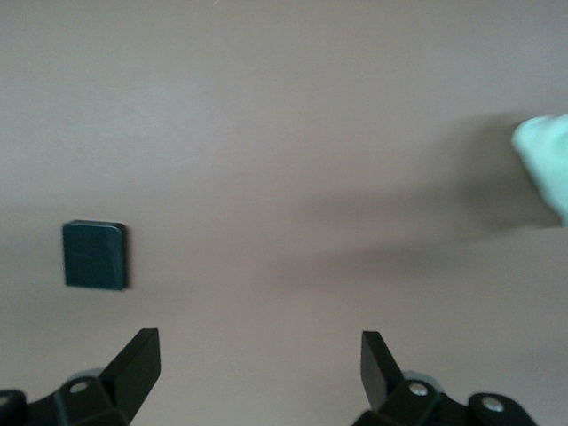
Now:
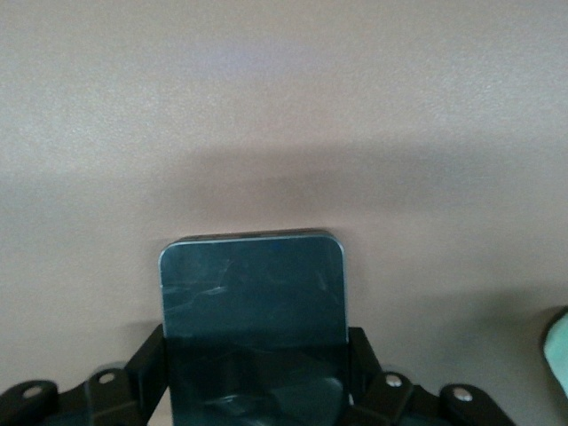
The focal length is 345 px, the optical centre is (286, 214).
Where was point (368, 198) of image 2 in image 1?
[435, 75]
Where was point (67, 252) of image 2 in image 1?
[320, 102]
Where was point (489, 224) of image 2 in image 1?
[486, 83]
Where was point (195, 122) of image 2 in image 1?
[369, 49]
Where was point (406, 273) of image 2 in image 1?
[452, 106]
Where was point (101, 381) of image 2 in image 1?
on the gripper
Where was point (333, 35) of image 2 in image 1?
[420, 12]
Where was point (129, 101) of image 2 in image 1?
[346, 43]
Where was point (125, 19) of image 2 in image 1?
[346, 14]
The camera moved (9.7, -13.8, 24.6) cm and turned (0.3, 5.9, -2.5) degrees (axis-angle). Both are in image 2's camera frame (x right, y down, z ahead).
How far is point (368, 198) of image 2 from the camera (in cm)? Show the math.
Same point in image 1: (435, 75)
Lens distortion: small
Without the rotation = (435, 75) rotated by (-0.3, -5.9, 2.5) degrees = (400, 88)
Shift in y = 88 − 198 = -110 px
Pixels from centre = 88 − 214 = -126 px
Depth = (focal length × move down − pixels from centre × move ahead) / shift = (345 × (-13.8) − (-126) × 24.6) / (-110) = (-4761 − (-3099.6)) / (-110) = -1661.4 / (-110) = 15.1 cm
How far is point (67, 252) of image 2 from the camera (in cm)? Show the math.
Same point in image 1: (320, 102)
Lens distortion: small
Without the rotation = (320, 102) rotated by (-0.3, -5.9, 2.5) degrees = (289, 105)
Shift in x = 289 − 67 = 222 px
Pixels from centre = 289 − 286 = 3 px
Depth = (focal length × move right − pixels from centre × move ahead) / shift = (345 × 9.7 − 3 × 24.6) / 222 = (3346.5 − 73.8) / 222 = 3272.7 / 222 = 14.7 cm
